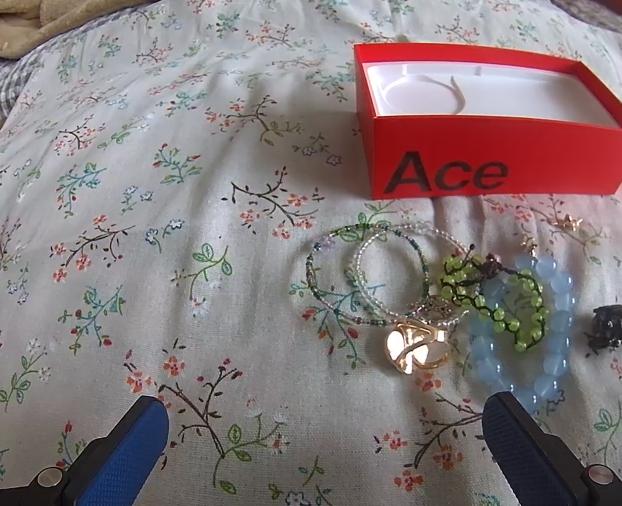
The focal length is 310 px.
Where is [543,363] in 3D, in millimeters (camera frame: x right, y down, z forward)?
(105, 48, 138)

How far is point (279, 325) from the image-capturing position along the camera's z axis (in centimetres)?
16.6

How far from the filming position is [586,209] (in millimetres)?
187

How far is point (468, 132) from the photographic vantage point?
16.6cm

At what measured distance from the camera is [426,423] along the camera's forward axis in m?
0.132

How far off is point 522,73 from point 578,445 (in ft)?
0.775

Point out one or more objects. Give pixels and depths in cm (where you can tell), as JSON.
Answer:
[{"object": "beige fleece blanket", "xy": [50, 1]}, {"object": "floral bedspread", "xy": [175, 196], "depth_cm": 21.4}, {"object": "pale blue bead bracelet", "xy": [551, 347]}, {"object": "open red box", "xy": [501, 167], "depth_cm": 18.3}, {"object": "black clip", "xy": [607, 330], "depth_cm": 13.0}]

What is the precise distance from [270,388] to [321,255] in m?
0.072

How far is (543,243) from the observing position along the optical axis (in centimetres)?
17.4

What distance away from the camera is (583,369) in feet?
0.426

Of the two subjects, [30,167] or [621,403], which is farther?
[30,167]

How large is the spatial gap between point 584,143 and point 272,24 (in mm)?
371

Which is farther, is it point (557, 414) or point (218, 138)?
point (218, 138)

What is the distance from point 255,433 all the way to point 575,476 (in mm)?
116

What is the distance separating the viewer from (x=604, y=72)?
0.336 m

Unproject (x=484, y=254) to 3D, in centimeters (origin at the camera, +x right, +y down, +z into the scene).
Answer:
(9.2, -0.1, 18.1)

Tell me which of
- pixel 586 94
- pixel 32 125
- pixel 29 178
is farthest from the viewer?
pixel 32 125

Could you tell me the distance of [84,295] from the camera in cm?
17.7
